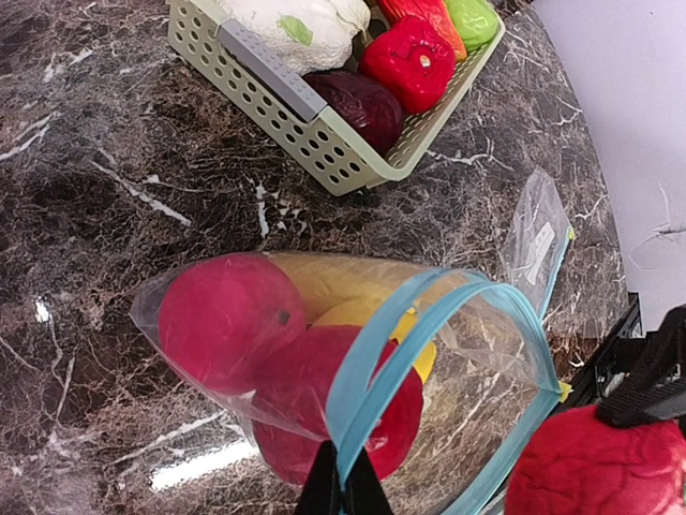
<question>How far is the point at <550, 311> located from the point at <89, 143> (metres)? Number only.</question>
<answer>0.522</answer>
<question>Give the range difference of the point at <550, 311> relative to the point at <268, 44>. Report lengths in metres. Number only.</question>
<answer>0.225</answer>
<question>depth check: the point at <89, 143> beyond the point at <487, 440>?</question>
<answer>nope</answer>
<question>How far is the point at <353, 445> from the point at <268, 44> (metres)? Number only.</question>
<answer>0.216</answer>
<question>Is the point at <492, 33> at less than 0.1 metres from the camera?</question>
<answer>nope</answer>
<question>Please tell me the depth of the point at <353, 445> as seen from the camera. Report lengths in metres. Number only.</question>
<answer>0.073</answer>
